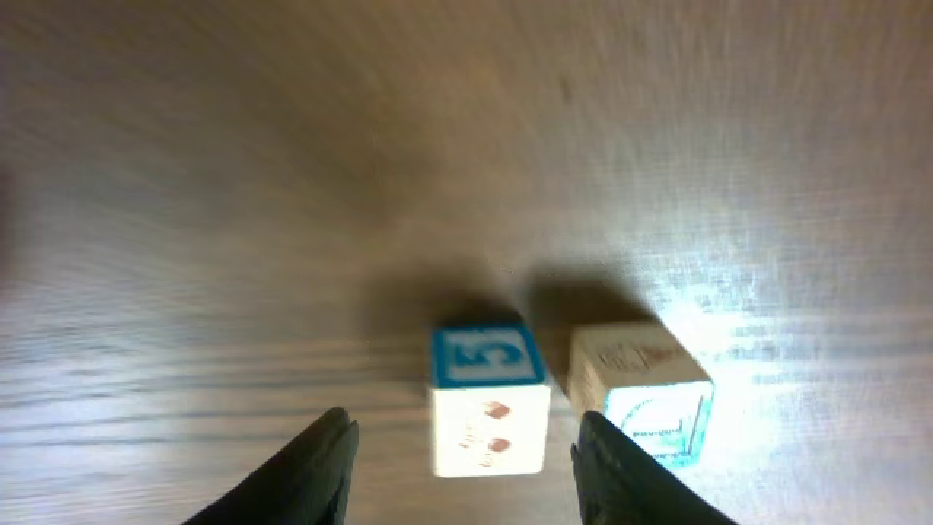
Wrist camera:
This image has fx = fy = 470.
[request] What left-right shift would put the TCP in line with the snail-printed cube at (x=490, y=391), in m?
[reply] 0.007 right
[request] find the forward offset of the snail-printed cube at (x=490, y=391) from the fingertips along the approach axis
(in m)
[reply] 0.020
